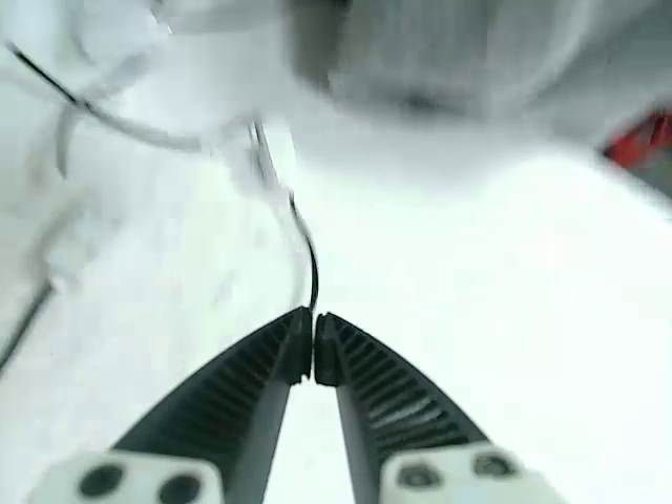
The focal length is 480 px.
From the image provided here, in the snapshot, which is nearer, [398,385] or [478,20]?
[398,385]

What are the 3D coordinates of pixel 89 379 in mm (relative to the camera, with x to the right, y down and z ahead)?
(-139, 78, 277)

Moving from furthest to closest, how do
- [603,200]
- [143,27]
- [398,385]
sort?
[603,200] → [143,27] → [398,385]

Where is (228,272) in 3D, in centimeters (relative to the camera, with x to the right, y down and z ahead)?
(-6.9, 1.8, 32.1)

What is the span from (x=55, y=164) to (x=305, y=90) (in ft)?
0.61

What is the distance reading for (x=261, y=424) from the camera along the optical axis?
0.09 meters

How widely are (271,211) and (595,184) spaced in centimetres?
31.5

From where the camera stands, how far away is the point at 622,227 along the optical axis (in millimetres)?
448

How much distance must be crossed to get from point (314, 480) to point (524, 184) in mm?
297

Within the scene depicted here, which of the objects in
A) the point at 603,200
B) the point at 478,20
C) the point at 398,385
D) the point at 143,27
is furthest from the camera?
the point at 603,200

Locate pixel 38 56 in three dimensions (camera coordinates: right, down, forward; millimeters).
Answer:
(-196, -127, 320)

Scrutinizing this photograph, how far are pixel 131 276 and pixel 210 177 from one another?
85mm

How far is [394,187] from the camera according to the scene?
38.0 centimetres

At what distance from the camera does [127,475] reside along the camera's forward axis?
2.77 inches

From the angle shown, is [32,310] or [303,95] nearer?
[32,310]

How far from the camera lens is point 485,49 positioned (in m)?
0.28

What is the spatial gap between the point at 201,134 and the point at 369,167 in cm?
12.9

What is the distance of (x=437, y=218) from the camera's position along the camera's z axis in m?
0.39

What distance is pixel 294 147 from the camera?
36.1 cm

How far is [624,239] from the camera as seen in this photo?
444mm

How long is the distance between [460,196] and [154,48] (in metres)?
0.26

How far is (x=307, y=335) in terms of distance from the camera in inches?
4.78

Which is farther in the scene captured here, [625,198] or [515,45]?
[625,198]
